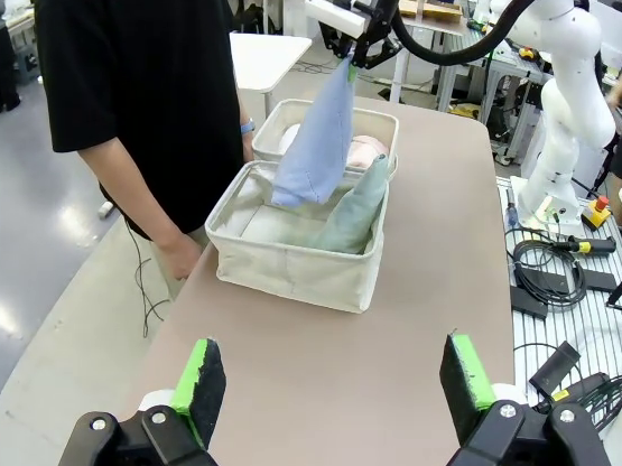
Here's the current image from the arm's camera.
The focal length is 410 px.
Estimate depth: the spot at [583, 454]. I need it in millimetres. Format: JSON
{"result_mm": 71}
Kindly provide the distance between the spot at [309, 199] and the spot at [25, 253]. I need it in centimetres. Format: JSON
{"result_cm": 210.2}
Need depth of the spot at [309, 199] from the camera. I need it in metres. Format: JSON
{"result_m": 0.588}
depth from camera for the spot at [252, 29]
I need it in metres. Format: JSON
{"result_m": 3.602}
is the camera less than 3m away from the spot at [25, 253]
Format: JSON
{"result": true}
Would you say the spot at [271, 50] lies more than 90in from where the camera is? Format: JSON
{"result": false}
